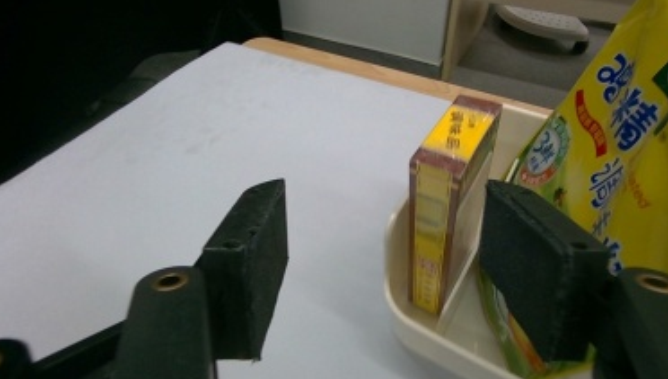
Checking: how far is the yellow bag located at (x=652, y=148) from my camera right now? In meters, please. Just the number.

0.116

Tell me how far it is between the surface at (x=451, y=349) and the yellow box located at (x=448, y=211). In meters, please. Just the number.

0.067

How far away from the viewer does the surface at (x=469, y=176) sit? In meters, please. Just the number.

0.174

